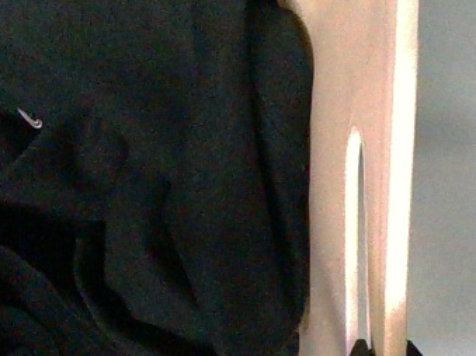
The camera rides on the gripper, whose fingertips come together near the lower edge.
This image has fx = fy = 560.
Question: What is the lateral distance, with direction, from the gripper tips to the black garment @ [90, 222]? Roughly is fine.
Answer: Left: 4 in.

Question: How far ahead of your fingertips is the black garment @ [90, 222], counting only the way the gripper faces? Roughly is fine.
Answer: 5 in.

